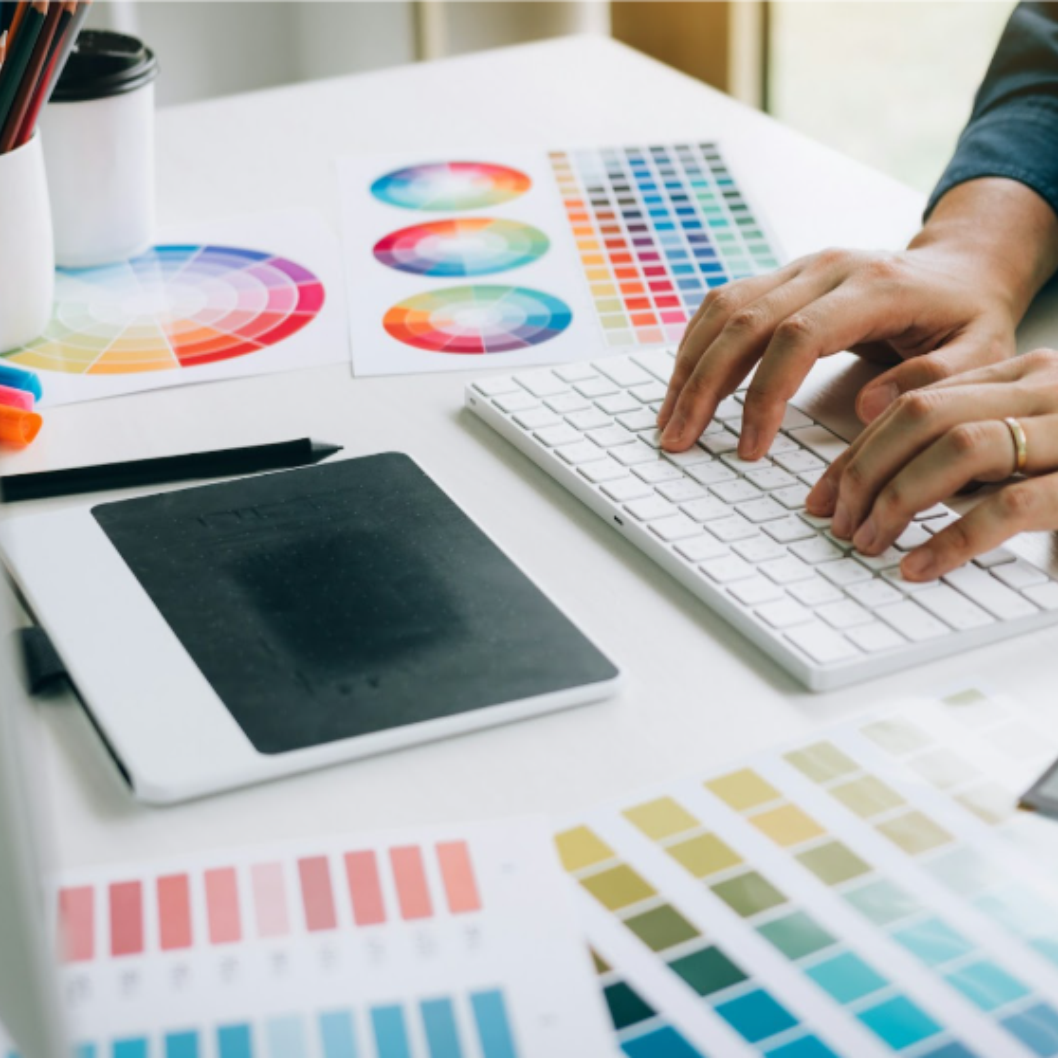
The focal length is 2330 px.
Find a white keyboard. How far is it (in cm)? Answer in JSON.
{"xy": [757, 524], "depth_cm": 92.6}
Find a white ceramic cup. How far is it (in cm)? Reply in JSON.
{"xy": [0, 245], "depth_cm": 105.4}
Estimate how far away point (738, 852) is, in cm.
78.1
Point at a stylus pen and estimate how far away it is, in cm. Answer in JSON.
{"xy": [162, 469], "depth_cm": 97.0}
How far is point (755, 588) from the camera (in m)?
0.89
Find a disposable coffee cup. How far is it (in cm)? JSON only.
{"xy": [101, 150], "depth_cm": 113.8}
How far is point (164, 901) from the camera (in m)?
0.77
